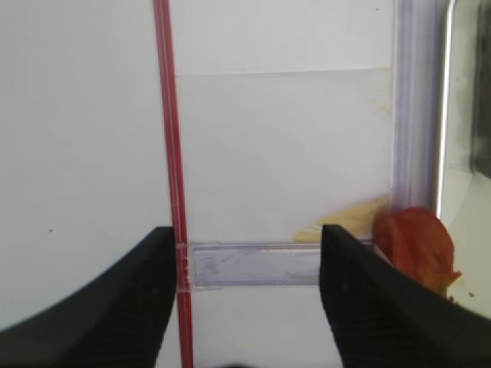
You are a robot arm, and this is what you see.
- Euclidean distance, fingertips → the tomato slices at (415, 245)? No need to be exact.
- 17 centimetres.
